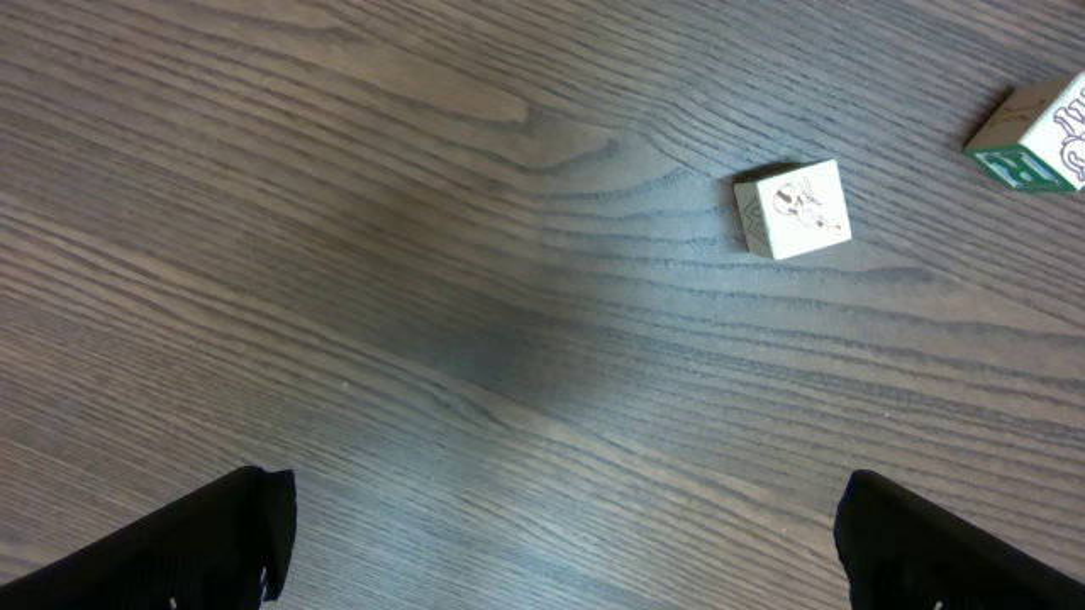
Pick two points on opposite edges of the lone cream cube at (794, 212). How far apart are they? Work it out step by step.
Actual size ≈ 3.2 cm
Opposite edges: (783, 171), (805, 253)
Size in the image = √((805 − 783)² + (253 − 171)²) = 85 px
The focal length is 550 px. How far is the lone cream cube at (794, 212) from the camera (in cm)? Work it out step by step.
Depth = focal length × actual size ÷ size in the image = 550 × 3.2 ÷ 85 = 20.7 cm
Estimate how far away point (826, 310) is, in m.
0.240
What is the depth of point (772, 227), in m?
0.205
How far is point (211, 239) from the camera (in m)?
0.241
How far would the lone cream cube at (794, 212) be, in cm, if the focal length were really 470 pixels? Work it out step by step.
Depth = focal length × actual size ÷ size in the image = 470 × 3.2 ÷ 85 = 17.7 cm
